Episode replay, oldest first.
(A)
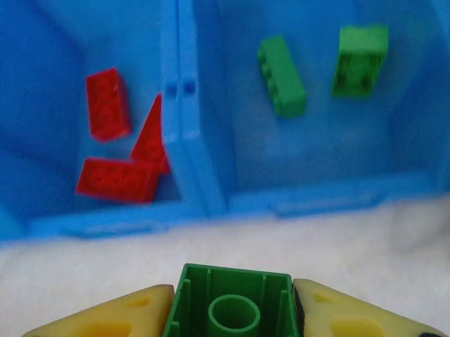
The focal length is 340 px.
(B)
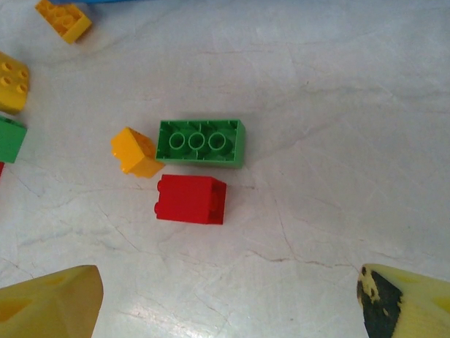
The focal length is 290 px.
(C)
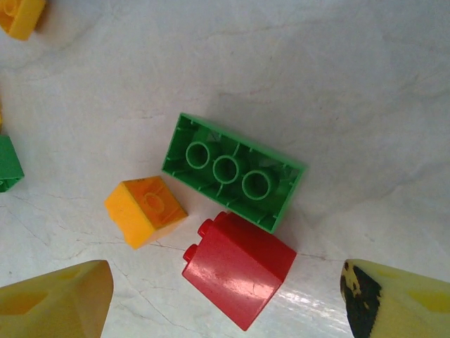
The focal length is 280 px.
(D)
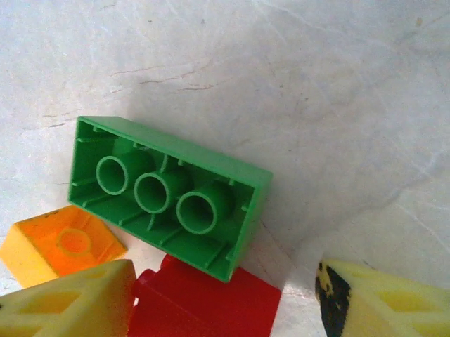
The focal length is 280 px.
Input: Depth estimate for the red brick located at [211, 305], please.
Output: 8.2 cm
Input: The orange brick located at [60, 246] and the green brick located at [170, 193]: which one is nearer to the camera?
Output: the green brick
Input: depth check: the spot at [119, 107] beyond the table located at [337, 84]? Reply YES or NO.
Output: YES
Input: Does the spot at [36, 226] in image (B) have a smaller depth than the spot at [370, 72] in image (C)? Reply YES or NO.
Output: NO
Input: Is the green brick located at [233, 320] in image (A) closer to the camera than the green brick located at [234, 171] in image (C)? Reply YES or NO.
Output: YES
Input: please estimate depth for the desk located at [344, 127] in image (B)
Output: 20.1 cm
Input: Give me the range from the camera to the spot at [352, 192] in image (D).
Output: 8.4 cm
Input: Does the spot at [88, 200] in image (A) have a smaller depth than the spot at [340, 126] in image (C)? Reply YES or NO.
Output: NO
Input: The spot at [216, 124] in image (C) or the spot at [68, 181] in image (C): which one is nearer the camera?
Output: the spot at [216, 124] in image (C)
